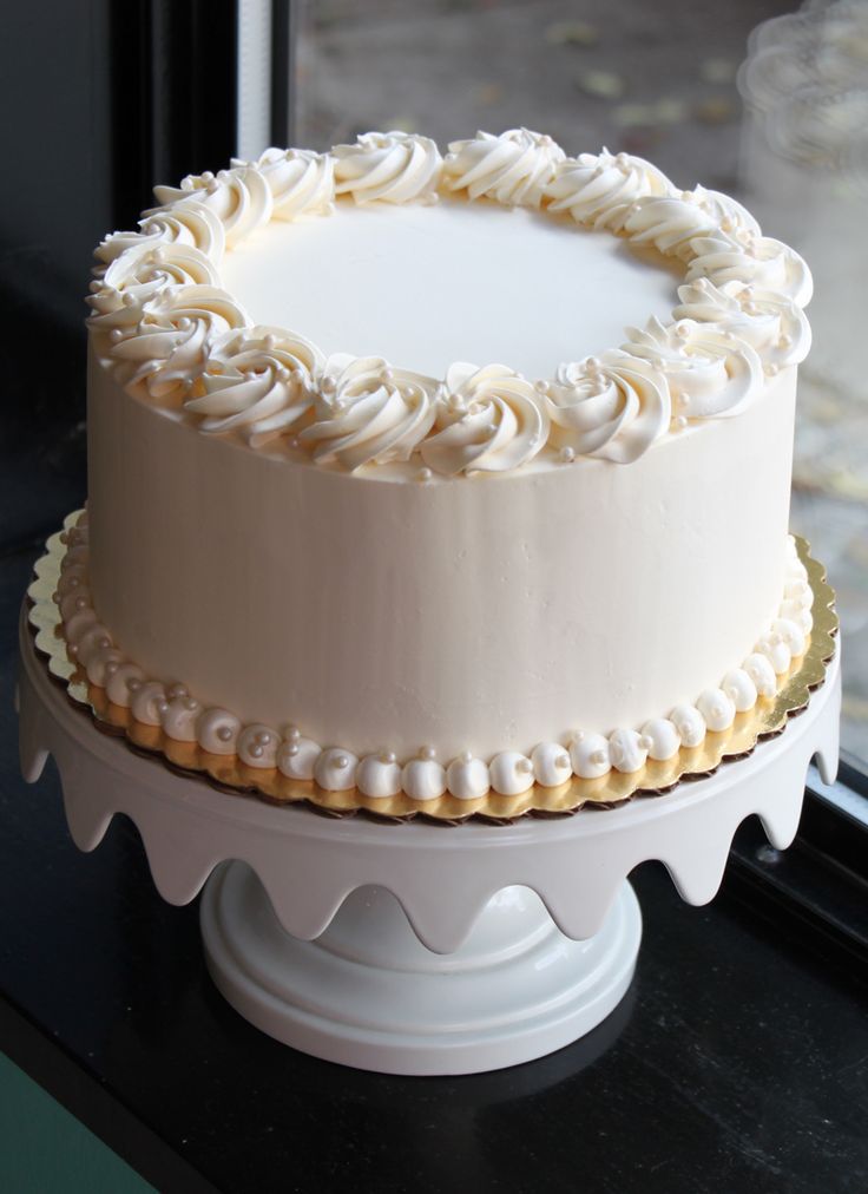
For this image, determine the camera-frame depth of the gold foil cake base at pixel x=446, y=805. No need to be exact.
0.81 m.
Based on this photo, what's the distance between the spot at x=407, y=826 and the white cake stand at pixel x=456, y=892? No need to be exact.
0.03 m.
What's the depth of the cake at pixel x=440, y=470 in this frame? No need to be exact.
0.78 m.
